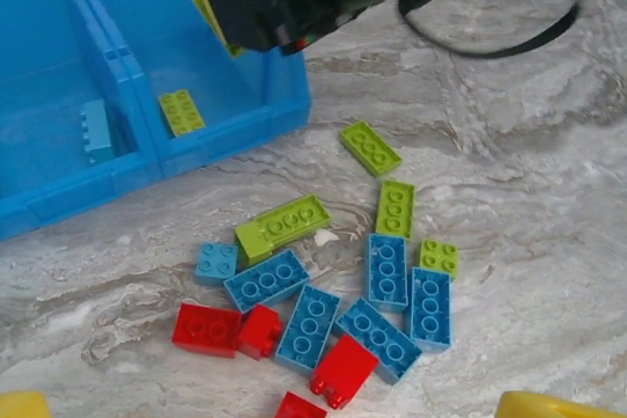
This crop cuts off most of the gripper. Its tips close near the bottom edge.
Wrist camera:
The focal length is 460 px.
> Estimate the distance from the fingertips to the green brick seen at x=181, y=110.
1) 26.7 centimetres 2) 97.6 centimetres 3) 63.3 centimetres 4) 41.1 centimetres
4) 41.1 centimetres
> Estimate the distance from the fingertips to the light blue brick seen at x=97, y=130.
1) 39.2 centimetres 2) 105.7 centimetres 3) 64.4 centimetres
1) 39.2 centimetres
